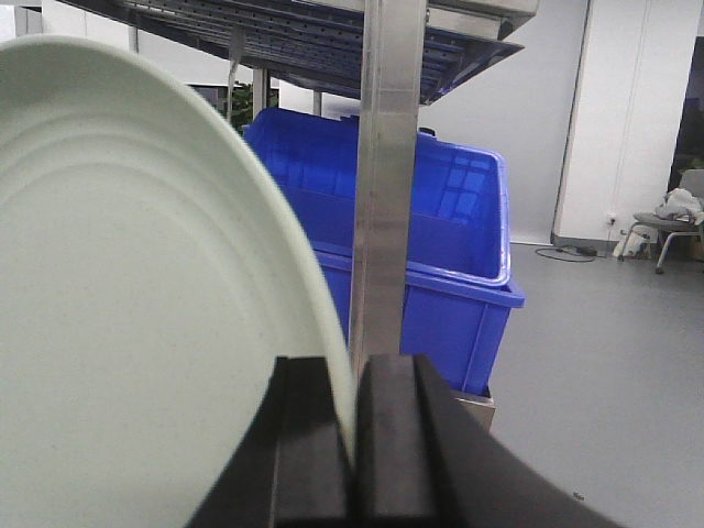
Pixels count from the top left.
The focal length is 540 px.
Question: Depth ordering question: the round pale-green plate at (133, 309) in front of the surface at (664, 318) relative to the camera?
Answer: Yes

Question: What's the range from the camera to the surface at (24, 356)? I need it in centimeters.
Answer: 17.8 centimetres

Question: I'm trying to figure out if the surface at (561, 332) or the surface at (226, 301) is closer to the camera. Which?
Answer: The surface at (226, 301)

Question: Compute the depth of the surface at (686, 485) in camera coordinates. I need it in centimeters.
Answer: 162.5 centimetres

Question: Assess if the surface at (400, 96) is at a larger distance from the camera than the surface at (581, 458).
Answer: No

